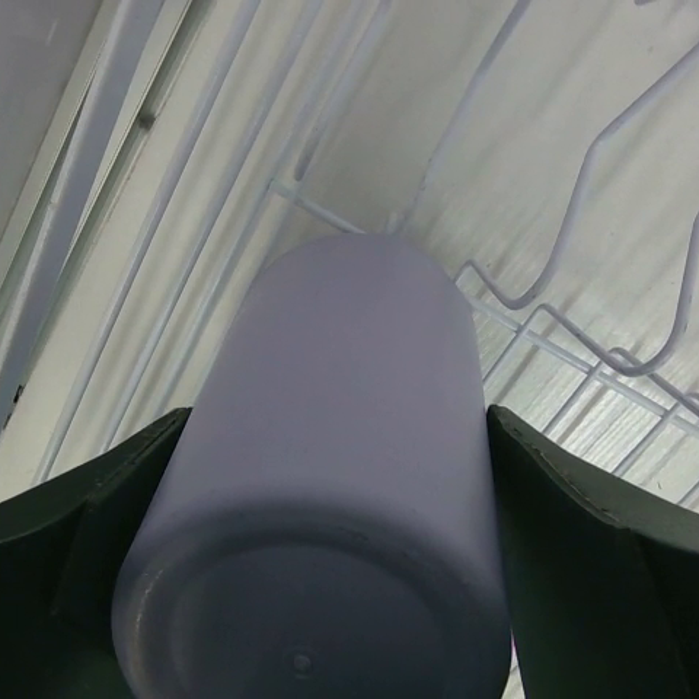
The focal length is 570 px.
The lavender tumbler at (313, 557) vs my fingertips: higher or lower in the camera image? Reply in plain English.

The lavender tumbler at (313, 557) is lower in the camera image.

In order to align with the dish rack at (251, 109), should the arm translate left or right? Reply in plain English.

To center on the dish rack at (251, 109), the arm must translate left.

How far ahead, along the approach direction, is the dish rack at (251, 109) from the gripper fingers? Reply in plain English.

The approach-axis offset between the TCP and the dish rack at (251, 109) is 0.122 meters.

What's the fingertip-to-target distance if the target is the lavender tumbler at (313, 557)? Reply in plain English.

Measured from the fingertips, the lavender tumbler at (313, 557) is 0.068 meters away.

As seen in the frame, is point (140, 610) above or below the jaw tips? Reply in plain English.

Point (140, 610) appears below the jaw tips in the frame.

